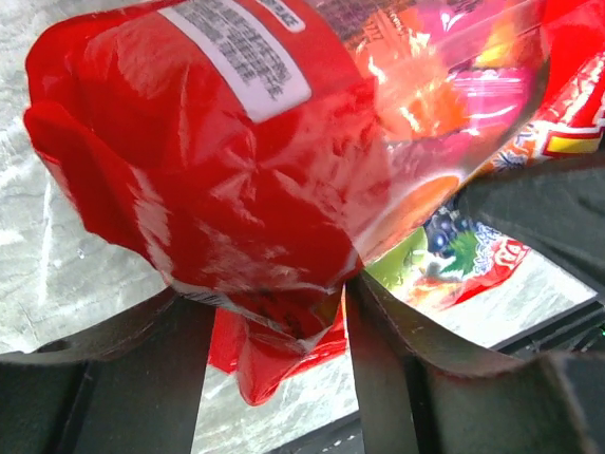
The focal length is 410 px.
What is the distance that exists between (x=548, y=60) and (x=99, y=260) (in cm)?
15.6

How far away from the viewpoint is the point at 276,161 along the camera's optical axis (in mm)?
76

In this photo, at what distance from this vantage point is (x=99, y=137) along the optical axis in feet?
0.243

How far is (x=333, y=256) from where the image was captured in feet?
0.316

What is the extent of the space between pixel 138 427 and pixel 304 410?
22.8 cm

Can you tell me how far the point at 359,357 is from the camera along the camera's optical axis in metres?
0.114

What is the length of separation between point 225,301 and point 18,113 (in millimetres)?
80

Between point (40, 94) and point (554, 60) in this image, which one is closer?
point (40, 94)

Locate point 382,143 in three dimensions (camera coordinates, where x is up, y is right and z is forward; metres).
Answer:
(0.018, 0.017, 0.087)

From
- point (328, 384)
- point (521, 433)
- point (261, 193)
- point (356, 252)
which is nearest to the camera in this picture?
point (521, 433)

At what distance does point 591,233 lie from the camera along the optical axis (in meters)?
0.122

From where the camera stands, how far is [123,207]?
0.080 metres

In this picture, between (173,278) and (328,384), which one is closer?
(173,278)

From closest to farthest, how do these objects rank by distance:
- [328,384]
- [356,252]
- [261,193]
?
[261,193]
[356,252]
[328,384]

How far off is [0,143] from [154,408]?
0.088 m

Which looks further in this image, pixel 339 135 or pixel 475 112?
pixel 475 112

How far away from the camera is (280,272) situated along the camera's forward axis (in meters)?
0.093

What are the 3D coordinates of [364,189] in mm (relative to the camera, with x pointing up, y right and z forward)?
(8, 14, 90)

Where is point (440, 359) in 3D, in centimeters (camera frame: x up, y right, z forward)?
(-2.1, 2.2, 6.6)

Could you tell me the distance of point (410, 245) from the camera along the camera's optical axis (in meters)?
0.135

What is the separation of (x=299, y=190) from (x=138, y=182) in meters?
0.030

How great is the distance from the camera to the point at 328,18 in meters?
0.082

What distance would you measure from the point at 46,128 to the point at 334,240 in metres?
0.061
